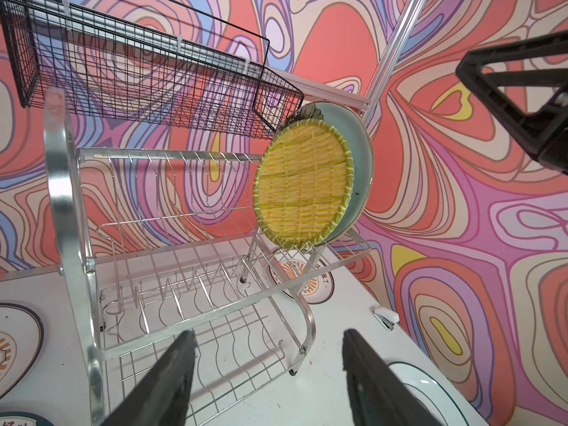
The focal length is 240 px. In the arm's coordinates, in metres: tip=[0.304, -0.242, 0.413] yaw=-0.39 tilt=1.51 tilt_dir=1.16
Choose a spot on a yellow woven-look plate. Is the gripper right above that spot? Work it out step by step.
Yellow woven-look plate: at (306, 169)
Where the gripper would land: below the image
Error right in the image: about 0.068 m
Error up in the image: about 0.279 m
Image right, in the arm's axes = (cos(yaw), sin(yaw)) = (cos(-0.39), sin(-0.39)) = (0.925, -0.380)
Image up, in the arm's axes = (-sin(yaw), cos(yaw)) = (0.380, 0.925)
Move = error right * image right + error up * image up = 0.068 * (0.925, -0.380) + 0.279 * (0.380, 0.925) = (0.169, 0.232) m
New position = tip + move = (0.304, -0.242) + (0.169, 0.232) = (0.473, -0.010) m
Distance to move = sqrt(0.169^2 + 0.232^2) = 0.287 m
Lined up (within 0.02 m)? 0.287 >= 0.02, so no
